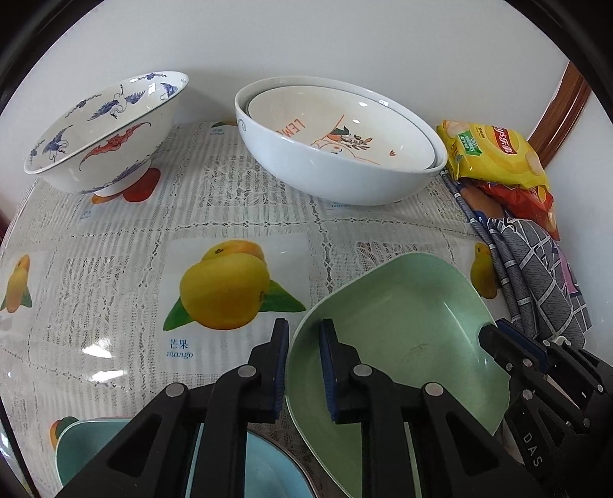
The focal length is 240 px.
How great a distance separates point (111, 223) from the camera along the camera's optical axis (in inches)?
5.98

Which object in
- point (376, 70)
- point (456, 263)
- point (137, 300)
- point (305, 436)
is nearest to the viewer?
point (305, 436)

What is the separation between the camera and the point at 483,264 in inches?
7.72

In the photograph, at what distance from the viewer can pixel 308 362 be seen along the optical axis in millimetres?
113

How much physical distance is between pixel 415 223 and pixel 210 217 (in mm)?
184

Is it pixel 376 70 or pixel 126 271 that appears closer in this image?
pixel 126 271

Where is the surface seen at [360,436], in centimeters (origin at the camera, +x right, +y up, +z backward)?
(3.4, -9.9, -10.9)

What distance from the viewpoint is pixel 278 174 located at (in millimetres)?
163

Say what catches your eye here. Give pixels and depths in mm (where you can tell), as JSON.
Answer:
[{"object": "bench", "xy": [115, 245], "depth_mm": 143}, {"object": "blue-and-red patterned bowl", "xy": [104, 130]}, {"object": "light blue plate", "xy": [268, 467], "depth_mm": 76}]

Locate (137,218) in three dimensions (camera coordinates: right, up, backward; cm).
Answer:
(-13.8, 4.0, -15.9)

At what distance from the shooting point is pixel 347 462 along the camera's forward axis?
0.323 feet

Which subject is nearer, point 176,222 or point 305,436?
point 305,436

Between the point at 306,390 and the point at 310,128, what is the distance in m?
0.25

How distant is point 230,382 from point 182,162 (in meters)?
0.22

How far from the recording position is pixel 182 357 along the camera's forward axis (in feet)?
0.39

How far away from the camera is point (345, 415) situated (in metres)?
0.07

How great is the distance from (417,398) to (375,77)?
13.84 inches

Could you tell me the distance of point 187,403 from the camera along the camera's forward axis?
0.204ft
